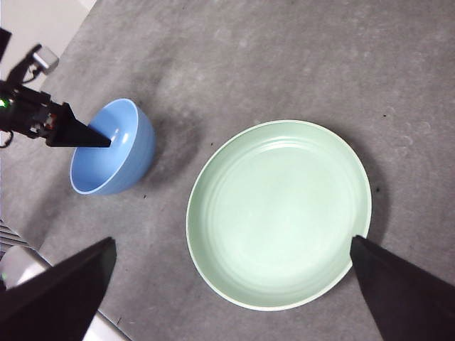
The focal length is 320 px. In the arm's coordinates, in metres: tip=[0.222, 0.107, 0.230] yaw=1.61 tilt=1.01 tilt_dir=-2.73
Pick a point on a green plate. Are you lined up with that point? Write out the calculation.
Green plate: at (277, 212)
Going straight down, the gripper lands at: (352, 312)
Offset right in the image ~ -0.056 m
Offset up in the image ~ 0.099 m
Image right, in the arm's axes = (cos(yaw), sin(yaw)) = (cos(1.61), sin(1.61)) = (-0.039, 0.999)
Image up, in the arm's axes = (-sin(yaw), cos(yaw)) = (-0.999, -0.039)
Move = offset right * image right + offset up * image up = -0.056 * (-0.039, 0.999) + 0.099 * (-0.999, -0.039) = (-0.097, -0.060) m
New position = tip + move = (0.222, 0.107) + (-0.097, -0.060) = (0.125, 0.047) m
Length of the move = sqrt((-0.097)**2 + (-0.060)**2) = 0.114 m
Lined up (within 0.02 m)? 0.114 >= 0.02, so no
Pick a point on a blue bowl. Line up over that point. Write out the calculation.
Blue bowl: at (117, 150)
Going straight down, the gripper lands at: (352, 312)
Offset right in the image ~ -0.292 m
Offset up in the image ~ 0.236 m
Image right, in the arm's axes = (cos(yaw), sin(yaw)) = (cos(1.61), sin(1.61)) = (-0.039, 0.999)
Image up, in the arm's axes = (-sin(yaw), cos(yaw)) = (-0.999, -0.039)
Move = offset right * image right + offset up * image up = -0.292 * (-0.039, 0.999) + 0.236 * (-0.999, -0.039) = (-0.224, -0.301) m
New position = tip + move = (0.222, 0.107) + (-0.224, -0.301) = (-0.002, -0.194) m
Length of the move = sqrt((-0.224)**2 + (-0.301)**2) = 0.375 m
Lined up already (within 0.02 m)? 0.375 >= 0.02, so no
